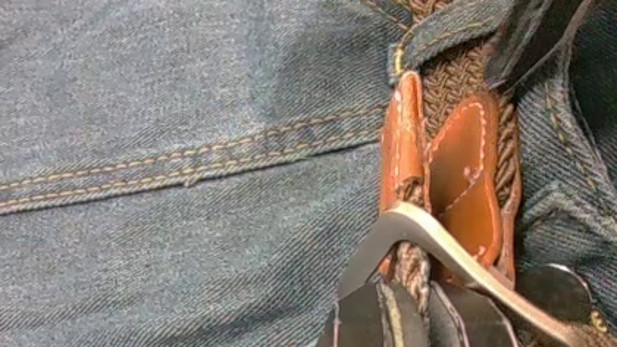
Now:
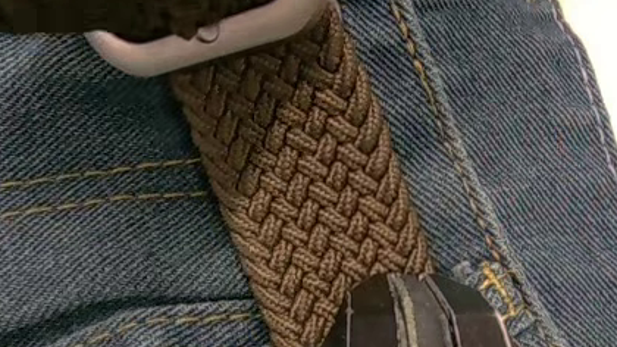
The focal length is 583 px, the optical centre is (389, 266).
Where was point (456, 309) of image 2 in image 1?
on the gripper
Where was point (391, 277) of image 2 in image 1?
on the gripper
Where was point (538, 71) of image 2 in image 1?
out of view
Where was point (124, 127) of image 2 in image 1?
out of view
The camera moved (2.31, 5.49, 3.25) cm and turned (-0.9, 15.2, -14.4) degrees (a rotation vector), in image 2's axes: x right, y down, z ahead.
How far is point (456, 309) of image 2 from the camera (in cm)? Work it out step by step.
Same point in image 1: it moves with the camera, so can't triangulate
Depth ≈ 7.6 cm
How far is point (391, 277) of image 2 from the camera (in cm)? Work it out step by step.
Same point in image 1: it moves with the camera, so can't triangulate
Depth ≈ 8.6 cm
